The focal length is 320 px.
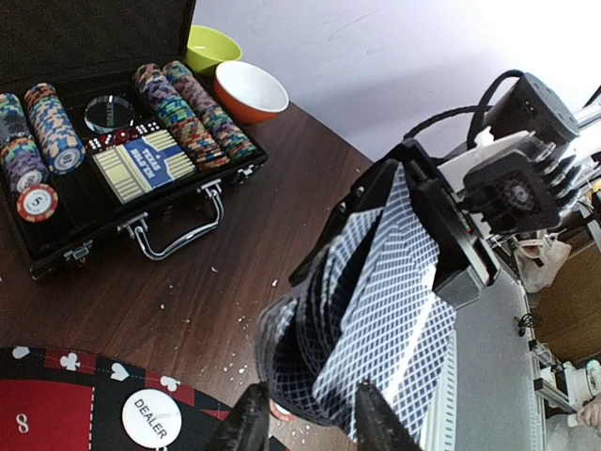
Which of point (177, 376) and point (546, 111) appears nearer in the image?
point (546, 111)

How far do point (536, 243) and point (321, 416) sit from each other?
0.971 metres

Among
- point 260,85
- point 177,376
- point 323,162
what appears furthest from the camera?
point 323,162

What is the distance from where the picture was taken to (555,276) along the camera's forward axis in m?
1.282

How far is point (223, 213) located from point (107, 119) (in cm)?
17.7

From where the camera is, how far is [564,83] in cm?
43.7

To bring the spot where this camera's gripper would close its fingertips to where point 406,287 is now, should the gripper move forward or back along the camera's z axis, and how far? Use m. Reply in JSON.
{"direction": "forward", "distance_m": 0.033}

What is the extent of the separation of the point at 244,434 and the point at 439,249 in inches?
5.44

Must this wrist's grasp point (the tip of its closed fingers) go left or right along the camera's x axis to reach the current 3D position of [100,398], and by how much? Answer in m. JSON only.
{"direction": "left", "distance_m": 0.158}

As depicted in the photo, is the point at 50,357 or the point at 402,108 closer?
the point at 50,357

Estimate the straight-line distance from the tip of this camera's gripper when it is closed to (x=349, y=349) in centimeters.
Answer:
2.0

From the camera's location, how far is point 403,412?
103 millimetres

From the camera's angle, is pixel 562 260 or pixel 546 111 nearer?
pixel 546 111

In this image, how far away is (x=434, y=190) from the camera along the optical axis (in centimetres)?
16.2

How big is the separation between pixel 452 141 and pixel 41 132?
0.666 metres

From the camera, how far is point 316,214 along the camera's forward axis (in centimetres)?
43.3

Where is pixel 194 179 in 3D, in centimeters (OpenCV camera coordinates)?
(-11.4, -5.4, 29.6)

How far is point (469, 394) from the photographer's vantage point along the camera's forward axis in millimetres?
424

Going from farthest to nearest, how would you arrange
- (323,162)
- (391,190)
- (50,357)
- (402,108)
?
(402,108), (323,162), (50,357), (391,190)

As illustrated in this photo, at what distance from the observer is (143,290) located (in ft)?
0.814

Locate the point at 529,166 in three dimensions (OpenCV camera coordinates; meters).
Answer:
(0.078, -0.024, 0.093)

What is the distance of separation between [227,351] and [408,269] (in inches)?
7.86

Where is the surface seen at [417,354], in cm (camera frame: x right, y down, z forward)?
(4.4, 4.9, 11.9)

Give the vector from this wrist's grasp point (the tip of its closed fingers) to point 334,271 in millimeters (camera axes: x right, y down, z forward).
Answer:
(7, -41, 2)

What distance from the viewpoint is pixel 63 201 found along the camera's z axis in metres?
0.215

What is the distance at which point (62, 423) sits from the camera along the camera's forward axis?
5.98 inches

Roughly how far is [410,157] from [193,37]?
1.517ft
